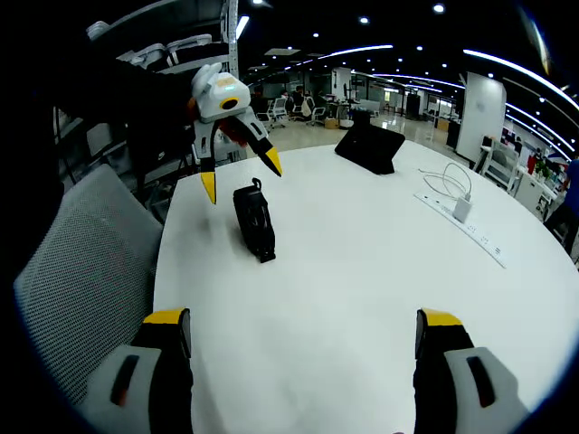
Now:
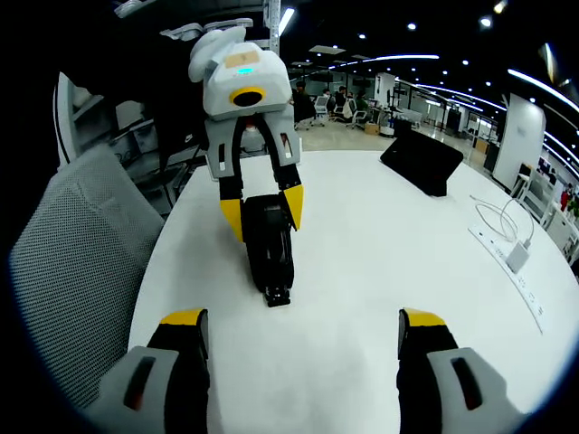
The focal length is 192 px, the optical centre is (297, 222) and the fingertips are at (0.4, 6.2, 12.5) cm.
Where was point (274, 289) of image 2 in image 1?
[263, 248]
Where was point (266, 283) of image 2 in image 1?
[256, 246]
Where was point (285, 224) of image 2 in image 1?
[264, 201]
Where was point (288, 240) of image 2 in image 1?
[267, 214]
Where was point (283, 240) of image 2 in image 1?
[264, 213]
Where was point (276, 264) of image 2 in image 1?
[261, 230]
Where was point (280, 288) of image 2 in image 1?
[267, 249]
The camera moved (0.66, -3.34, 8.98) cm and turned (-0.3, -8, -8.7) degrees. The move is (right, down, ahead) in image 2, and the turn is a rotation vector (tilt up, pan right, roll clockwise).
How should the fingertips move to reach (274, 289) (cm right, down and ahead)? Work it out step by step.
Match in image 1: (263, 248)
Lens distortion: small
Without the rotation = (263, 248) rotated by (0.3, 8, 8.7) degrees = (287, 243)
Parallax in y = 243 − 289 = -46 px
Pixels from centre = 243 − 222 = 21 px
Depth = (focal length × move down − pixels from centre × move ahead) / parallax = (192 × (-3.34) − 21 × 8.98) / (-46) = (-641.28 − 188.58) / (-46) = -829.86 / (-46) = 18.0 cm
Right of the camera ≈ -2.2 cm
Down from the camera ≈ 6.6 cm
From the fingertips = (right, down, depth) − fingertips = (-2.2, 6.6, 18.0) − (0.4, 6.2, 12.5) = (-2.6, 0.4, 5.5) cm
Between the fingers? no
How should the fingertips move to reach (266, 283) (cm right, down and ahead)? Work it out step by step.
Match in image 1: (256, 246)
Lens distortion: small
Without the rotation = (256, 246) rotated by (0.3, 8, 8.7) degrees = (280, 240)
Parallax in y = 240 − 283 = -43 px
Pixels from centre = 240 − 222 = 18 px
Depth = (focal length × move down − pixels from centre × move ahead) / parallax = (192 × (-3.34) − 18 × 8.98) / (-43) = (-641.28 − 161.64) / (-43) = -802.92 / (-43) = 18.7 cm
Right of the camera ≈ -3.1 cm
Down from the camera ≈ 6.3 cm
From the fingertips = (right, down, depth) − fingertips = (-3.1, 6.3, 18.7) − (0.4, 6.2, 12.5) = (-3.5, 0.1, 6.2) cm
Between the fingers? no
